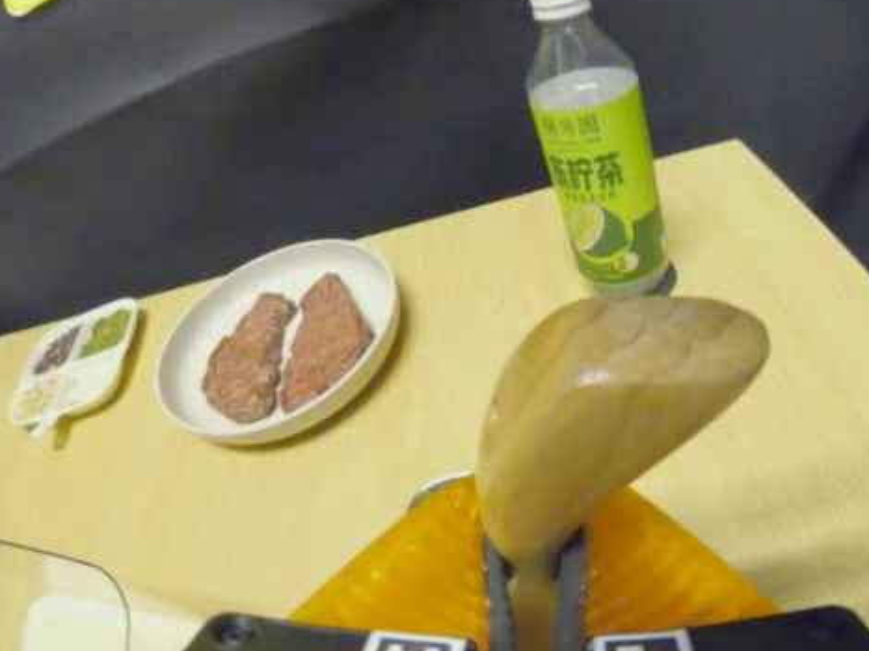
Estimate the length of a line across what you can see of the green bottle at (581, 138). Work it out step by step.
Physical size ≈ 5.7 cm
Opposite edges: (542, 146), (646, 125)
Apparent size = √((646 - 542)² + (146 - 125)²) = 106 px
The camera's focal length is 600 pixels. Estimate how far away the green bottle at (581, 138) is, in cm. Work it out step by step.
Depth = focal length · physical size / apparent size = 600 · 5.7 / 106 = 32.3 cm
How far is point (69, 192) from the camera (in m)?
0.558
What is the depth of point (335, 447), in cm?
32.4
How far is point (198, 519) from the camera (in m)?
0.290
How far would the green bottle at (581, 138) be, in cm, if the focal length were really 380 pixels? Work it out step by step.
Depth = focal length · physical size / apparent size = 380 · 5.7 / 106 = 20.4 cm
